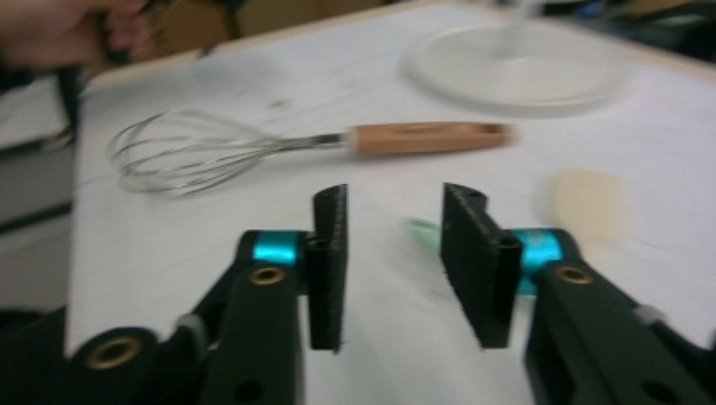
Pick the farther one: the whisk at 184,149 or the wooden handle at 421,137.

The whisk.

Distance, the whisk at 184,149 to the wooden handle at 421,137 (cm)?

18.6 centimeters.

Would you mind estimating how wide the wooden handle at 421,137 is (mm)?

20 millimeters.

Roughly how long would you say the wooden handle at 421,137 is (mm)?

114 millimeters.

